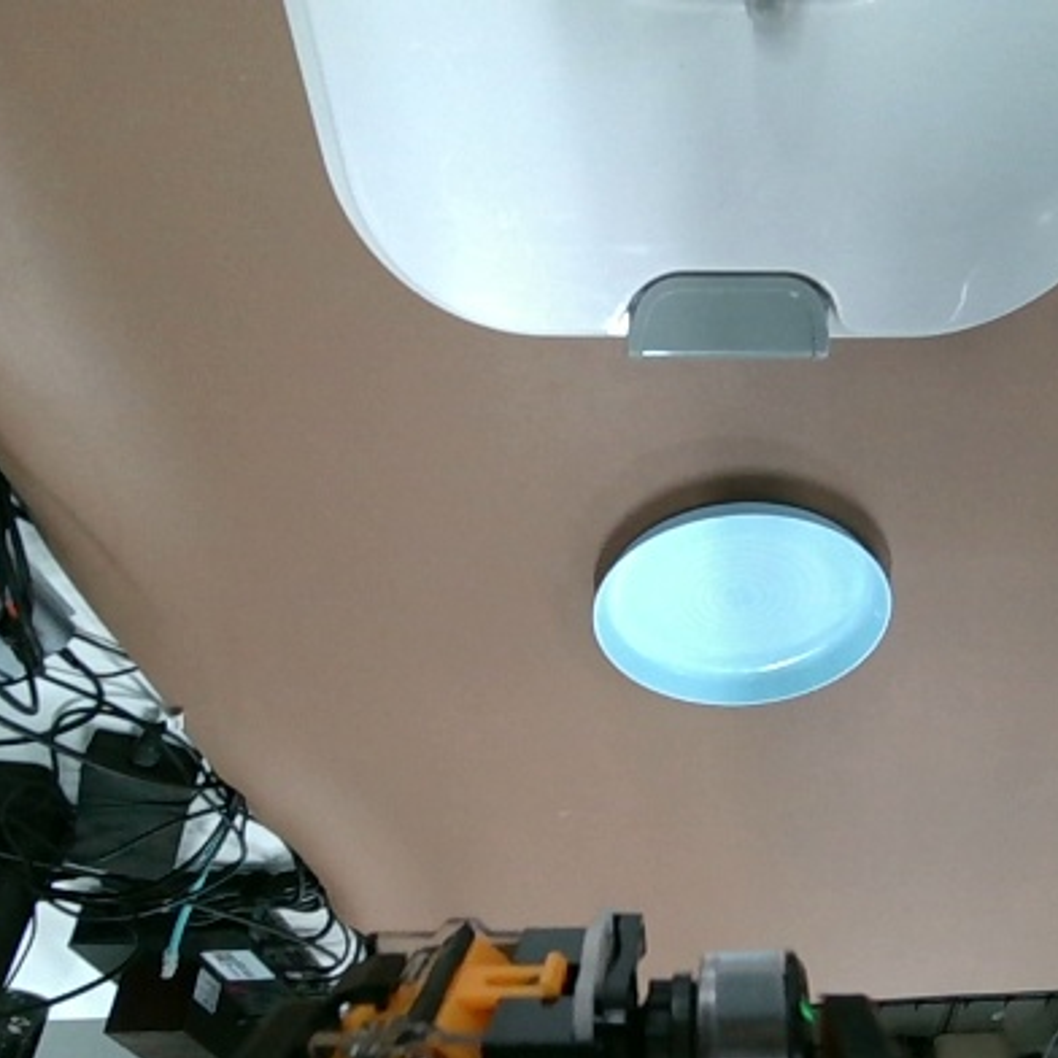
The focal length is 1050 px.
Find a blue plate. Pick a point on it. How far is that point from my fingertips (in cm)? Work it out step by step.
Where the fingertips would meet: at (573, 1032), depth ≈ 16.4 cm
Blue plate: at (740, 605), depth ≈ 67.3 cm
Forward = object depth − fingertip depth = 67.3 − 16.4 = 50.9 cm
Right of the fingertips ≈ 7.4 cm
Down from the fingertips ≈ -8.9 cm
Distance = √(forward² + right² + down²) = √(50.9² + 7.4² + (-8.9)²) = 52.2 cm
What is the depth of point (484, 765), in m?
0.835
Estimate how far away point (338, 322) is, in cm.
51.1
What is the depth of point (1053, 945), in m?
1.132
